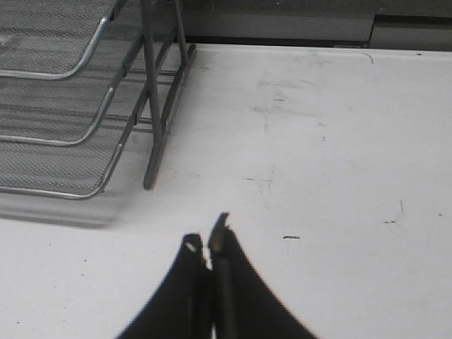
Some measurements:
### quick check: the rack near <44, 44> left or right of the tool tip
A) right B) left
B)

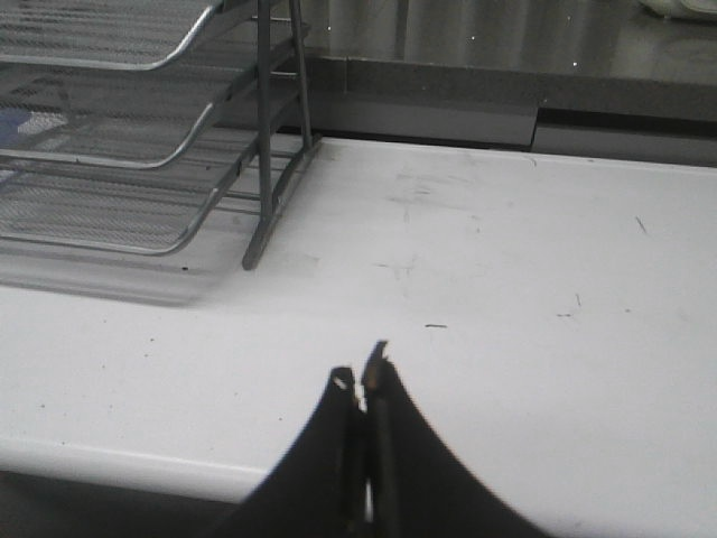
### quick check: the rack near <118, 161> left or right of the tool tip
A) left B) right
A)

